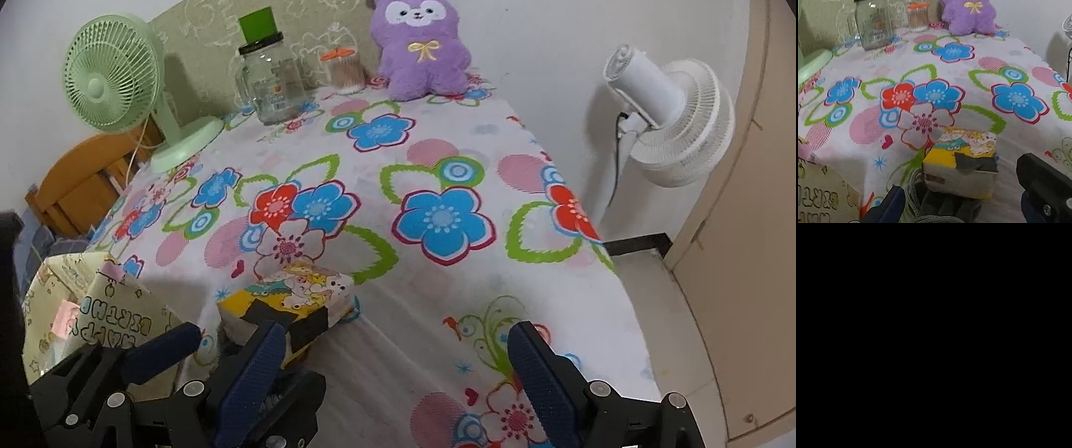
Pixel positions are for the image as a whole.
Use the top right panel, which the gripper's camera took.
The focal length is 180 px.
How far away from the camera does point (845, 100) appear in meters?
0.272

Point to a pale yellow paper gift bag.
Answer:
[800,200]

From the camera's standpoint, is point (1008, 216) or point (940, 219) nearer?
point (940, 219)

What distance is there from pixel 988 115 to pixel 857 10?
1.191 ft

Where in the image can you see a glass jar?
[872, 22]

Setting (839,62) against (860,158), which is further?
(839,62)

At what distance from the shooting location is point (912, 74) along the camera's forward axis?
29.4cm

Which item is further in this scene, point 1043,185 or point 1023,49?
point 1023,49

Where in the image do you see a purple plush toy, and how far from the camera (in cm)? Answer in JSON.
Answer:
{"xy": [967, 2], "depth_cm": 37.4}

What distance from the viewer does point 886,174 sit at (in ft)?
0.556

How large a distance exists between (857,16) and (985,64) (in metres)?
0.301

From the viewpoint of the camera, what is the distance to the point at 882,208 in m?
0.083

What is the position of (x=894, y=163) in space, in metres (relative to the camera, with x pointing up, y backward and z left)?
(-0.052, -0.177, 0.042)

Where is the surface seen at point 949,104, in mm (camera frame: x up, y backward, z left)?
(9, -233, -18)

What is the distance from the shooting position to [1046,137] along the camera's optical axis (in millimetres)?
179

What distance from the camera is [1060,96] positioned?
23.0 cm

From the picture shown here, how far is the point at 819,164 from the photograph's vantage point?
0.333 ft

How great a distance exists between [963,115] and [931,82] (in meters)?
0.086

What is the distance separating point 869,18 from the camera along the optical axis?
353 millimetres

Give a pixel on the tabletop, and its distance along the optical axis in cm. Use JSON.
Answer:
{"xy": [989, 72], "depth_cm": 28.0}

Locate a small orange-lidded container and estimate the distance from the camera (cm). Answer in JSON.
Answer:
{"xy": [918, 16], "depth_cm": 42.6}

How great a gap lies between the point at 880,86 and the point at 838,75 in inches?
5.43
